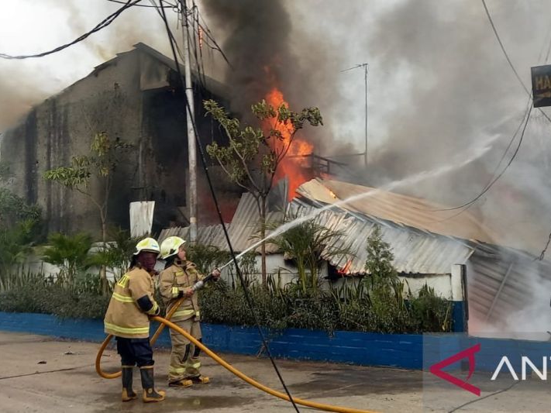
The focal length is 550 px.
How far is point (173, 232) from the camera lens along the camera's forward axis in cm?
1260

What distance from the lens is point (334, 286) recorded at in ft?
28.2

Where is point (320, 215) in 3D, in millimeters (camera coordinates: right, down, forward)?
(797, 151, 9685)

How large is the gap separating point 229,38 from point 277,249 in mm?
8302

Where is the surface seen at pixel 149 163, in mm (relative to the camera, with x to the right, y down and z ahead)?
(-3630, -1225, 15793)

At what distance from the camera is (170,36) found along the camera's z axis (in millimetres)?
5566

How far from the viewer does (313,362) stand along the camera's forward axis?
7.68 m

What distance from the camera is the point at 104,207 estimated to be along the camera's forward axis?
13904mm

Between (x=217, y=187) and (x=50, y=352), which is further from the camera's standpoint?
(x=217, y=187)

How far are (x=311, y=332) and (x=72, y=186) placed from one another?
24.8 ft

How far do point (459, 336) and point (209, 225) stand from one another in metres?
7.82

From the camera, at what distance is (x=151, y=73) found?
51.9ft

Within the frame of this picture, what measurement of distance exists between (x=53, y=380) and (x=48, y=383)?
13 centimetres

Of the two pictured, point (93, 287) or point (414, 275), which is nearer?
point (414, 275)

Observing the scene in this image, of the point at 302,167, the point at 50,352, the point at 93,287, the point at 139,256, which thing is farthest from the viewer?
the point at 302,167

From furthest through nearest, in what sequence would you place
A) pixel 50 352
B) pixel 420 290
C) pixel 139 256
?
pixel 50 352
pixel 420 290
pixel 139 256

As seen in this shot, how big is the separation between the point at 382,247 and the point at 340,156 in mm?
8860

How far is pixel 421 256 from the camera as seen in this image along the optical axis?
831 centimetres

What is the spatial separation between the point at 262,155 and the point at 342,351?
4.29 meters

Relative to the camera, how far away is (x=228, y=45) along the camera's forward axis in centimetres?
1574

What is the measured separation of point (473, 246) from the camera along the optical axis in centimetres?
837

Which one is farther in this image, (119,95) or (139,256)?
(119,95)

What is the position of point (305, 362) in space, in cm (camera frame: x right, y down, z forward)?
(43, 220, 773)
